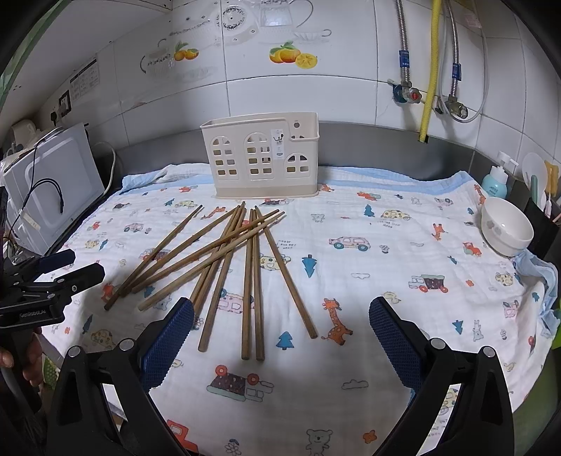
<question>how far away is point (139,117) from the camera in this shot</question>
<answer>That's 16.6 in.</answer>
<question>Work out how far point (284,105) is from the camera's viewpoint.</question>
<answer>I'd say 15.9 in.</answer>
<question>What's the as-the-crow-flies distance from point (284,105) to point (139,117)?</question>
<answer>Approximately 15.4 in.</answer>
<question>Distance of point (437,154) relative to point (256,144)?</question>
<answer>Best guess: 17.1 in.</answer>
